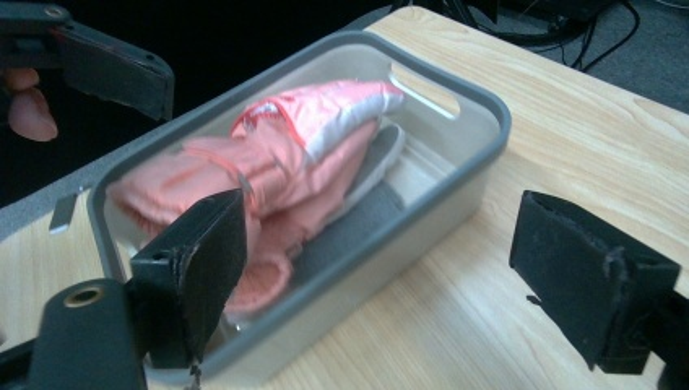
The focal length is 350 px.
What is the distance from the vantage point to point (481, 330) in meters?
0.23

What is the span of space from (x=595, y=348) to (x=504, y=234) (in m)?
0.21

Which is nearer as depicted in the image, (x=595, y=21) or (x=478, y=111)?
(x=478, y=111)

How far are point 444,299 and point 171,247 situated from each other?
22.3 centimetres

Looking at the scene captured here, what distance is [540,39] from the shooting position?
50.62 inches

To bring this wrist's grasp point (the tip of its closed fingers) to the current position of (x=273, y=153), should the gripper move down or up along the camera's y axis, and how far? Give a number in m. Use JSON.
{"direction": "up", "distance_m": 0.032}

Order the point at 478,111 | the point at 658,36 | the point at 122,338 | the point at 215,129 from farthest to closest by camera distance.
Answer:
1. the point at 658,36
2. the point at 215,129
3. the point at 478,111
4. the point at 122,338

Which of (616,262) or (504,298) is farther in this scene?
(504,298)

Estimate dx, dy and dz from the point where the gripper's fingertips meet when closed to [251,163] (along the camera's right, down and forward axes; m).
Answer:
(-0.065, -0.025, 0.101)

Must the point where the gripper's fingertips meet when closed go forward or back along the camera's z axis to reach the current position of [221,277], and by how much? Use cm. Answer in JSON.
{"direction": "back", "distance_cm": 3.4}

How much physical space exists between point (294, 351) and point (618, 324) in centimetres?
20.6

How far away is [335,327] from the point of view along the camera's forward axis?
0.831 feet

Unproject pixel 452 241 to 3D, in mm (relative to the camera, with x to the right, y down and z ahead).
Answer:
(85, 37, 276)

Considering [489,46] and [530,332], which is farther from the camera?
[489,46]

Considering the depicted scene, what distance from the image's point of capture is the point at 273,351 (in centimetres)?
21.1

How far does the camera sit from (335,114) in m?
0.23

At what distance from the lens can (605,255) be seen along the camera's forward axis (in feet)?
0.21

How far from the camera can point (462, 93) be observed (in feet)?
0.83

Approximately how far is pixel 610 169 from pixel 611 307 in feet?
0.92

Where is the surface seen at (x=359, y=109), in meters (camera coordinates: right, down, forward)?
(0.011, -0.057, 0.238)

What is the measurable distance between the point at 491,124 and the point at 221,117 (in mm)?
217

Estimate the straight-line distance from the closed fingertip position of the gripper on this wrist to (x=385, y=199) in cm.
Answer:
19.7

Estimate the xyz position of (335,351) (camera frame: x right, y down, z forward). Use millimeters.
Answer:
(-6, 109, 244)

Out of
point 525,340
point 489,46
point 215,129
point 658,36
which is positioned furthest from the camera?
point 658,36

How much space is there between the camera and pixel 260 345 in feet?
0.59

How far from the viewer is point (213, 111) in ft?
0.98

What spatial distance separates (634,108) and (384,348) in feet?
1.01
